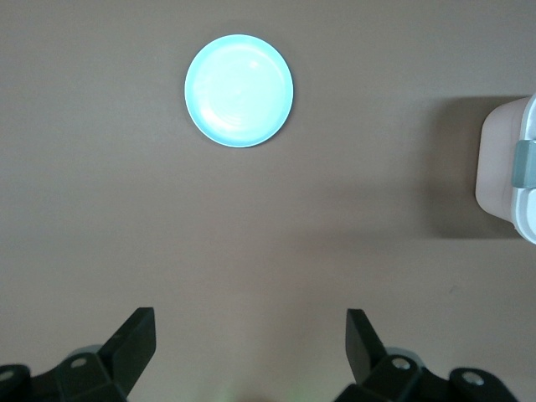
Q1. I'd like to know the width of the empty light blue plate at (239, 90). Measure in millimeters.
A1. Maybe 186 millimeters.

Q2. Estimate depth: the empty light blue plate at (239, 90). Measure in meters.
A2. Around 0.560 meters.

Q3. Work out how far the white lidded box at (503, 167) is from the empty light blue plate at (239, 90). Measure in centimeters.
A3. Roughly 44.0 centimeters.

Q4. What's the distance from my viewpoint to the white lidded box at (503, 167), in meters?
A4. Depth: 0.495 meters.

